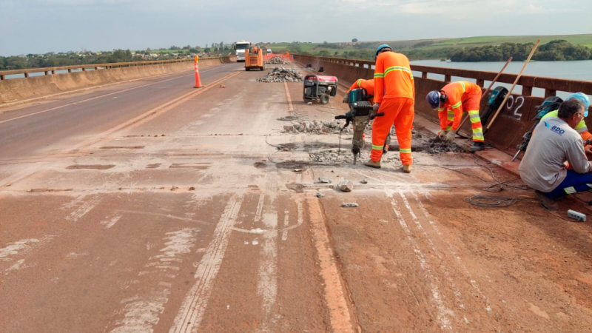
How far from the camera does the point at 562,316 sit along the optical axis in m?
2.70

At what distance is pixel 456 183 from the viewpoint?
546 centimetres

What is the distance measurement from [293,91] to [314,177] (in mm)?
12490

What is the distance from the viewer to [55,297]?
2932 mm

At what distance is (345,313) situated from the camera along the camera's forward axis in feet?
8.87

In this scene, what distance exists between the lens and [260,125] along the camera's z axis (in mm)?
9445

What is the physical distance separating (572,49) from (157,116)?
9581 millimetres

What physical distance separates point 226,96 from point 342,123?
723cm

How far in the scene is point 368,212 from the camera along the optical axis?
4.46m

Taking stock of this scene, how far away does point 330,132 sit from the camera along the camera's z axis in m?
8.68

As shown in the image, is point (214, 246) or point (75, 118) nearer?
point (214, 246)

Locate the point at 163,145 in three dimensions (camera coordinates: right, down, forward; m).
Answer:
(-2.54, -0.40, 7.50)

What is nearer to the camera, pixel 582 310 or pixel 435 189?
pixel 582 310

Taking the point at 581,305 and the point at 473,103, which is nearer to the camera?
the point at 581,305

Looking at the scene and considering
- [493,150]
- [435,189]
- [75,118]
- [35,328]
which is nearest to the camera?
[35,328]

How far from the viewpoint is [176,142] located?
772cm

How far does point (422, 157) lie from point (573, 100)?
8.49 feet

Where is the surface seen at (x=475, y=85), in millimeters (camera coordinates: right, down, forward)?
(3377, -1525, 7348)

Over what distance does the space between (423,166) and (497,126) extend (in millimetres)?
2268

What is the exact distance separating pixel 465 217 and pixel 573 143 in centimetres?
150

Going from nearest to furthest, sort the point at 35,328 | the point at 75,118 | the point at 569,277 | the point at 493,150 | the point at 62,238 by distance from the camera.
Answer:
the point at 35,328
the point at 569,277
the point at 62,238
the point at 493,150
the point at 75,118

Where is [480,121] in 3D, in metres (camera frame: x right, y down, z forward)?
(3.39, -0.82, 7.18)

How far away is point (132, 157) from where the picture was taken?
6637 millimetres
